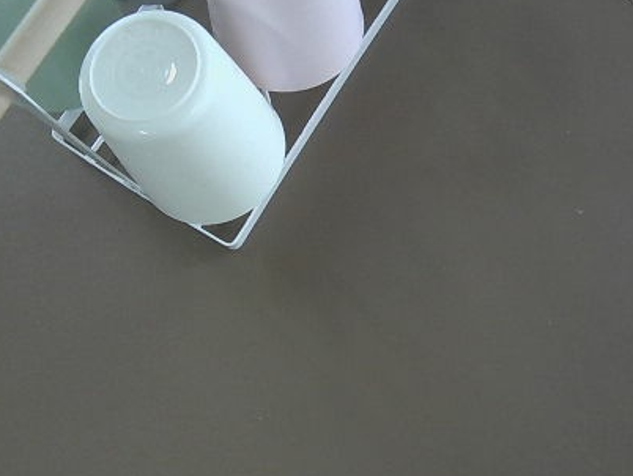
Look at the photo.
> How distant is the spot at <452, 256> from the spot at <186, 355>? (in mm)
165
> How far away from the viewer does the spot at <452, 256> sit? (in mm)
424
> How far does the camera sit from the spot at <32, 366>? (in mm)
434
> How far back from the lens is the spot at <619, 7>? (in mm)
443
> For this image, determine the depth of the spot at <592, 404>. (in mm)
402
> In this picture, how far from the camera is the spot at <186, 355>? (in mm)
427
